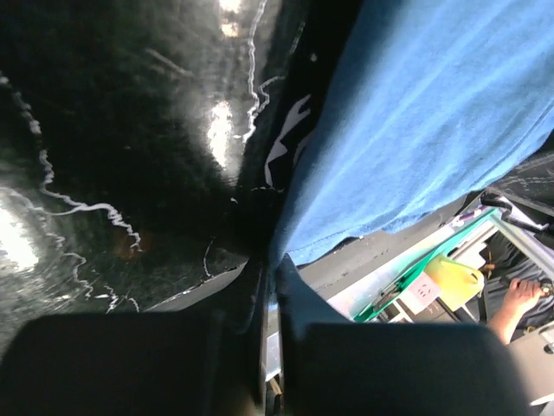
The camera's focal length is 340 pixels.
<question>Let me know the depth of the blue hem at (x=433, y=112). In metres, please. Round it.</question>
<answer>0.12</answer>
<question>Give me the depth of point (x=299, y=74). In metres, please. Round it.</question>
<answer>0.08</answer>
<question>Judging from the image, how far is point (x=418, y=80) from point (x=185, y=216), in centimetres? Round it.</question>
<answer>8</answer>
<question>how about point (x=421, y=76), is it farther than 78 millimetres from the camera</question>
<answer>yes</answer>
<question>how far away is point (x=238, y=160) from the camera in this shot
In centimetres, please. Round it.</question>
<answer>9</answer>
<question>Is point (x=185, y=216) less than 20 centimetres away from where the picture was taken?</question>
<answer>yes</answer>
